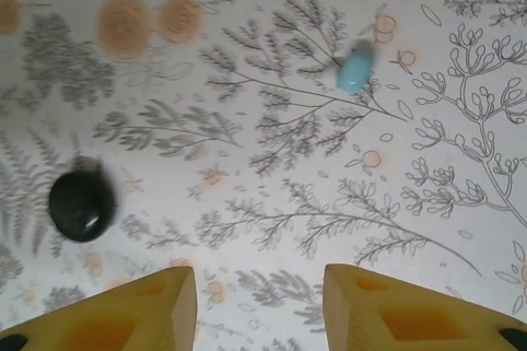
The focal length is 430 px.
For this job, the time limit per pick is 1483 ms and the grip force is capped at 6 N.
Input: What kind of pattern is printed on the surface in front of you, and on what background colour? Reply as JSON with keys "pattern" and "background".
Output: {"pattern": "leafy branches and sprigs", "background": "white"}
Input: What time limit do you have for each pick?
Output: The time limit for each pick is 1483 ms.
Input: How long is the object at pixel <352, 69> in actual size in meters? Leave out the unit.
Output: 0.022
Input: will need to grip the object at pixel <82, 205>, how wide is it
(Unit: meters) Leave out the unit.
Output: 0.045
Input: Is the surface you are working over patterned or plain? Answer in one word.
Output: Patterned
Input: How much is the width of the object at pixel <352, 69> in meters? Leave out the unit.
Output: 0.014
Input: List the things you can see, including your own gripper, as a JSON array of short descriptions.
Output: ["rounded glossy black object", "small turquoise object", "white covering with a botanical print", "two yellow gripper fingers"]
